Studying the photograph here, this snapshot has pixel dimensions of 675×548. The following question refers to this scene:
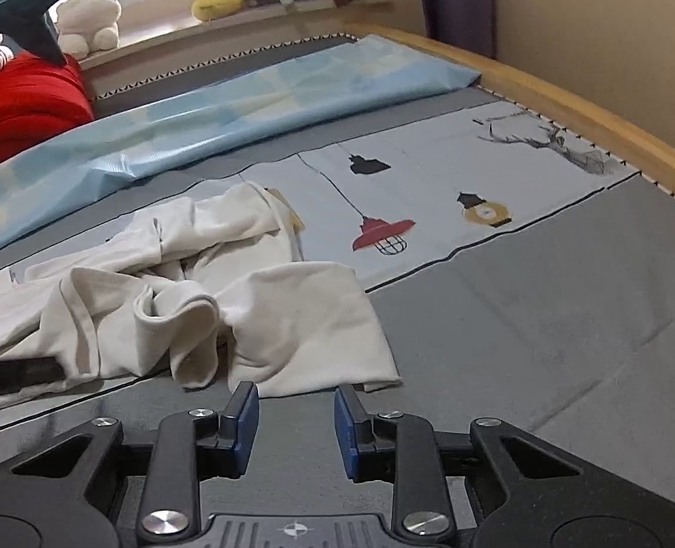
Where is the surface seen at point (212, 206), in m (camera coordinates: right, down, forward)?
(-0.148, -0.082, 0.511)

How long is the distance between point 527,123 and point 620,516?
2.513 feet

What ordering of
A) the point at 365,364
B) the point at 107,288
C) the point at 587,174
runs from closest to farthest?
the point at 365,364
the point at 107,288
the point at 587,174

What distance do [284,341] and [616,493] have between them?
12.41 inches

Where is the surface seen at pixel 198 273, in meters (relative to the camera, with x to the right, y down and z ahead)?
(-0.152, -0.001, 0.471)

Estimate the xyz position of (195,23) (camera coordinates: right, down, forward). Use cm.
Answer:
(-41.7, -77.8, 116.2)

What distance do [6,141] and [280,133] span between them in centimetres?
54.9

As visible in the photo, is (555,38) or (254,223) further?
(555,38)

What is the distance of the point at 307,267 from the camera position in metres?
0.377

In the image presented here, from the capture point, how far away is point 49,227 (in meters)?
0.607

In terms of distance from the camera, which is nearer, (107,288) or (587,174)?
(107,288)

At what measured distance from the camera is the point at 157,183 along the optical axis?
656mm

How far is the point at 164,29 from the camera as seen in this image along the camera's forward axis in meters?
1.171

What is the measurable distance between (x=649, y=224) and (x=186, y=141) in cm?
73.9

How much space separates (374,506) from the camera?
10.50 inches

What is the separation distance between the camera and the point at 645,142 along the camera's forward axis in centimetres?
55.4

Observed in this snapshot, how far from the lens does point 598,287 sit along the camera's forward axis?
399 mm

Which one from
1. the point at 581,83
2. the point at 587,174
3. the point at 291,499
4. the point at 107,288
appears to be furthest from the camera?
the point at 581,83

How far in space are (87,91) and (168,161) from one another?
2.462 feet

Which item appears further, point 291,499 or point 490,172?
point 490,172

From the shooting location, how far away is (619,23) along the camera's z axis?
2.591 ft

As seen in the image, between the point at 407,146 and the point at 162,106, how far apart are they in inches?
20.00

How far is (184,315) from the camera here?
0.313 metres
